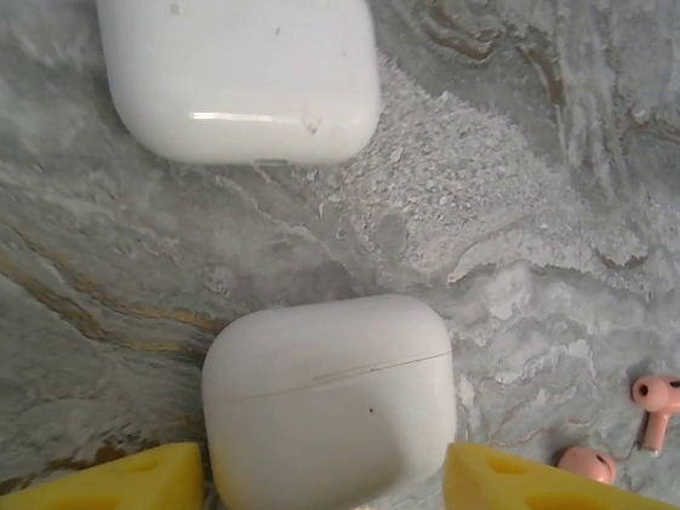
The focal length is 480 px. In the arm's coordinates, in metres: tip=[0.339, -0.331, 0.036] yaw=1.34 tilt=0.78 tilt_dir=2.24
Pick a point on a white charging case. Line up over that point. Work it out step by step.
White charging case: pixel (220, 81)
Spot straight below the gripper: (322, 470)
Error right in the picture ~ -0.024 m
Error up in the picture ~ 0.072 m
Picture right, in the arm's axes = (cos(yaw), sin(yaw)) = (cos(1.34), sin(1.34)) = (0.229, 0.973)
Picture up, in the arm's axes = (-sin(yaw), cos(yaw)) = (-0.973, 0.229)
Move = error right * picture right + error up * picture up = -0.024 * (0.229, 0.973) + 0.072 * (-0.973, 0.229) = (-0.076, -0.007) m
New position = tip + move = (0.339, -0.331) + (-0.076, -0.007) = (0.263, -0.338) m
Distance to move = sqrt((-0.076)**2 + (-0.007)**2) = 0.076 m
Lined up before the move (within 0.02 m)? 0.076 >= 0.02, so no
